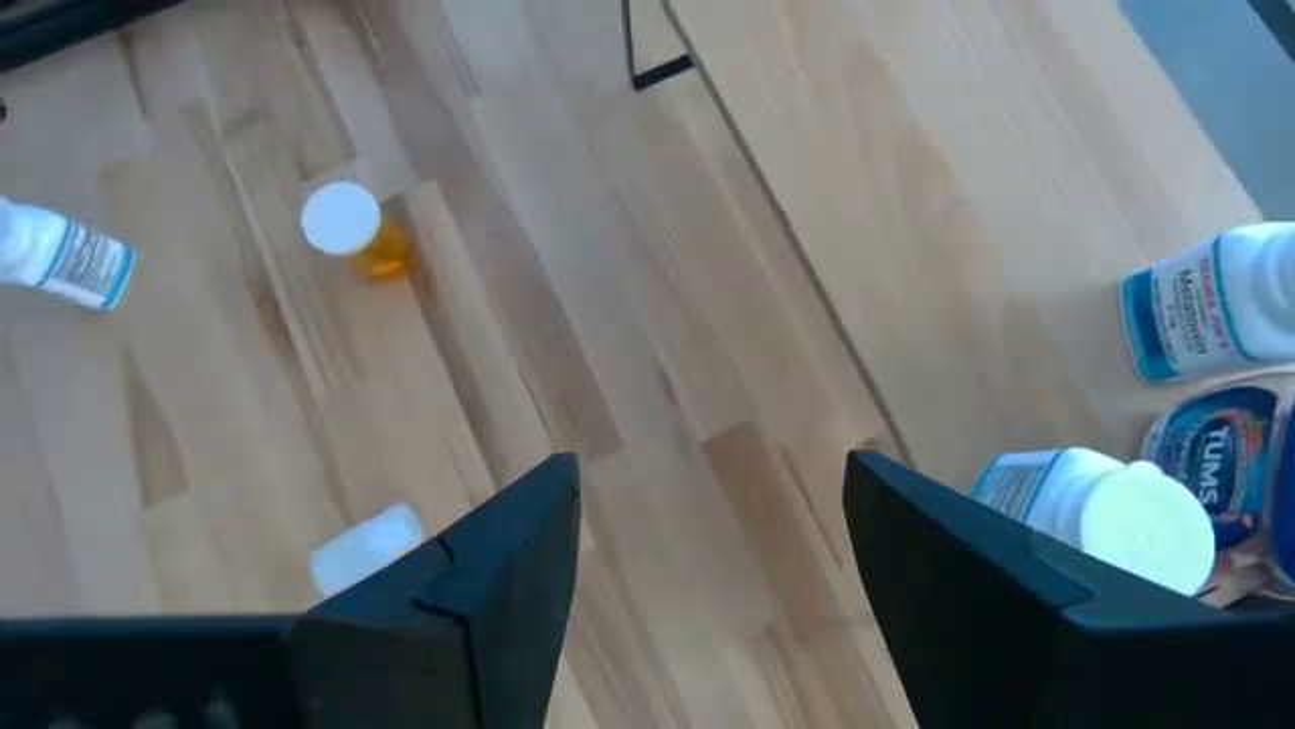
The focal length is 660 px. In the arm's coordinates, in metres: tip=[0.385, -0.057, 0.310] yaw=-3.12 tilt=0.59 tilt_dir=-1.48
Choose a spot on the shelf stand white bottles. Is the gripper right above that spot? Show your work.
Shelf stand white bottles: pixel (1211, 304)
Spot straight below the gripper: (700, 508)
Offset right in the picture ≈ 0.186 m
Offset up in the picture ≈ 0.069 m
Picture right, in the arm's axes = (cos(yaw), sin(yaw)) = (cos(-3.12), sin(-3.12)) = (-1.000, -0.022)
Picture up, in the arm's axes = (-sin(yaw), cos(yaw)) = (0.022, -1.000)
Move = offset right × picture right + offset up × picture up = 0.186 × (-1.000, -0.022) + 0.069 × (0.022, -1.000) = (-0.184, -0.073) m
Target = tip + move = (0.385, -0.057) + (-0.184, -0.073) = (0.201, -0.130) m
Length of the move = √((-0.184)² + (-0.073)²) = 0.198 m
Lined up (within 0.02 m)? 0.198 ≥ 0.02, so no
